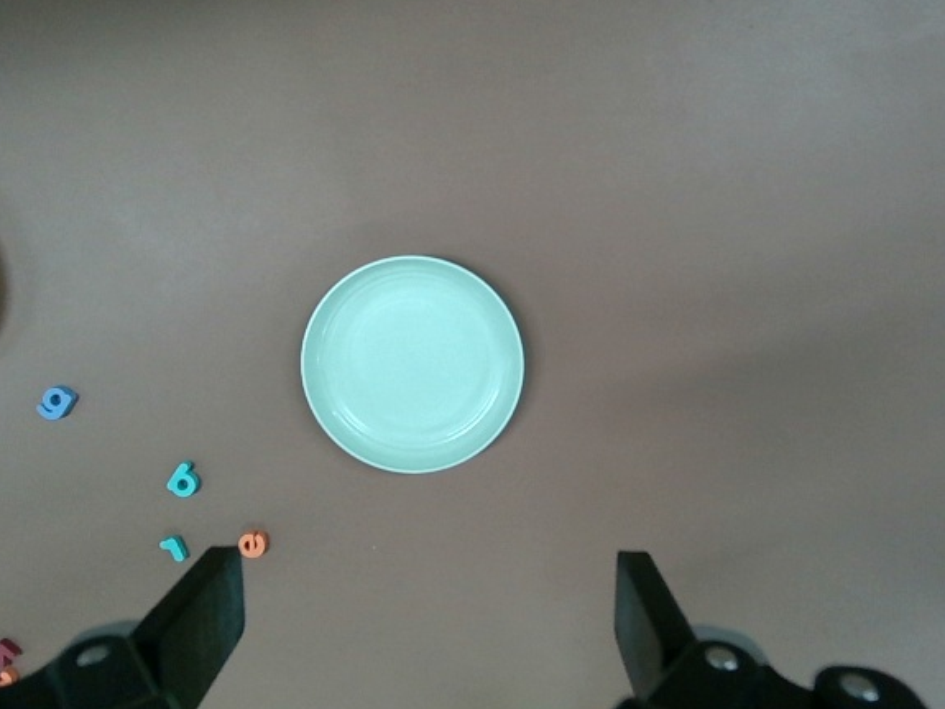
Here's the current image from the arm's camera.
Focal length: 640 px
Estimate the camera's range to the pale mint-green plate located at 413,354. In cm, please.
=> 58.5
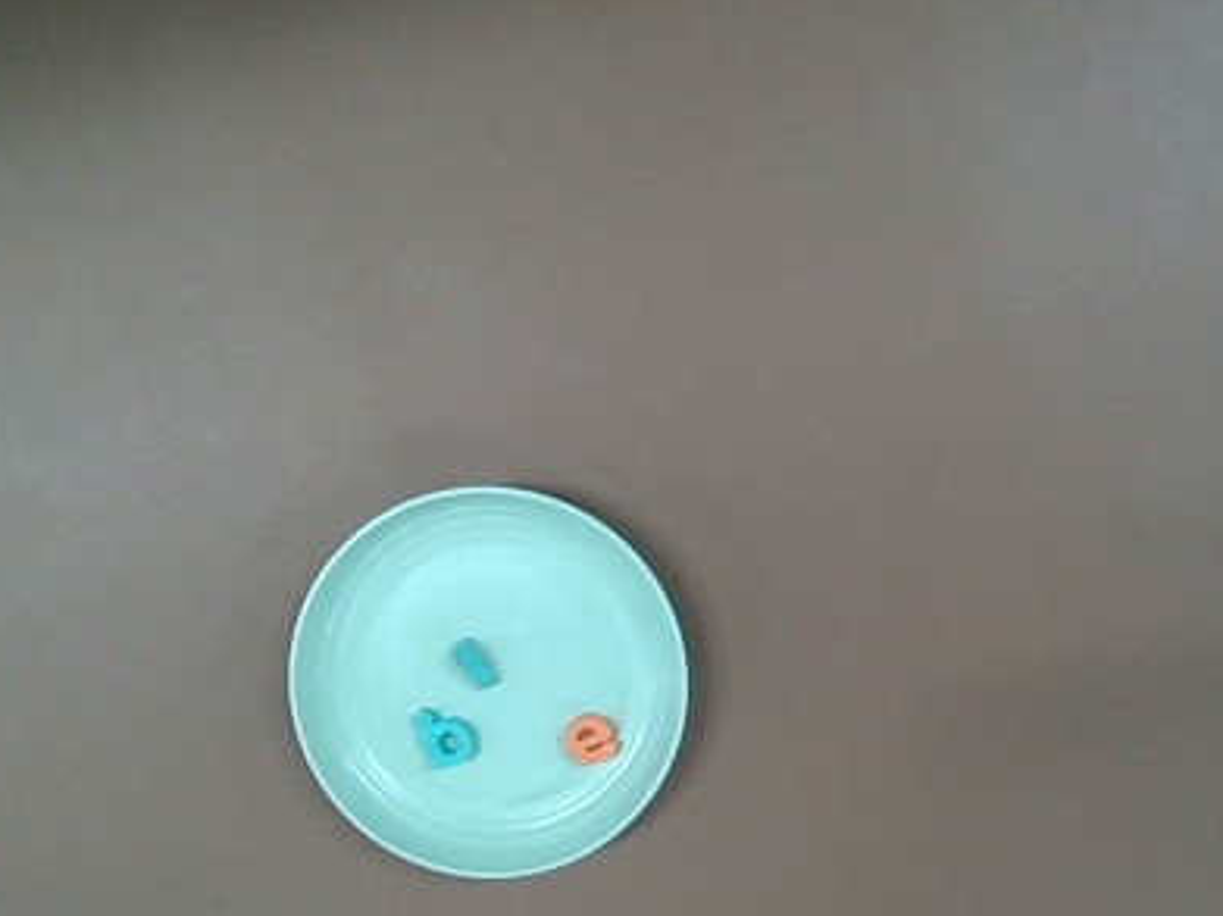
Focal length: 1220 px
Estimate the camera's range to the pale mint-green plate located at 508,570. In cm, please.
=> 61.1
